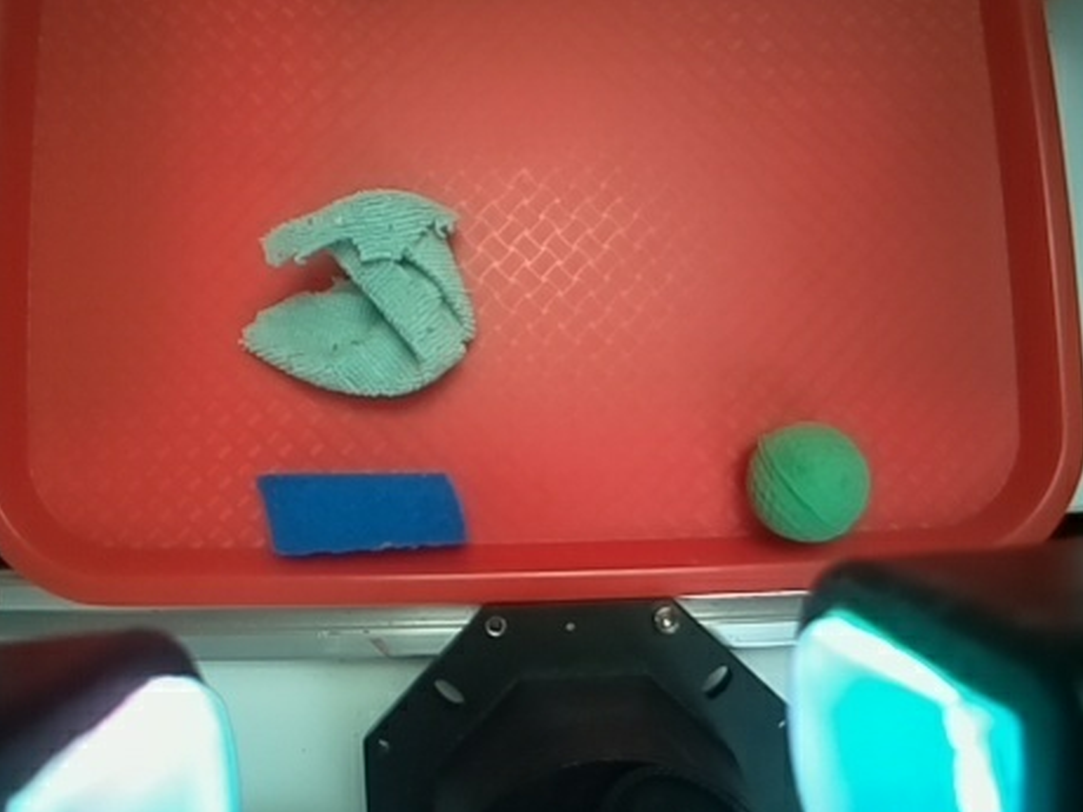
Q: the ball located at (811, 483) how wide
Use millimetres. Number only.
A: 46
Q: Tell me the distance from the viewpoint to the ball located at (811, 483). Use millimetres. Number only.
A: 291
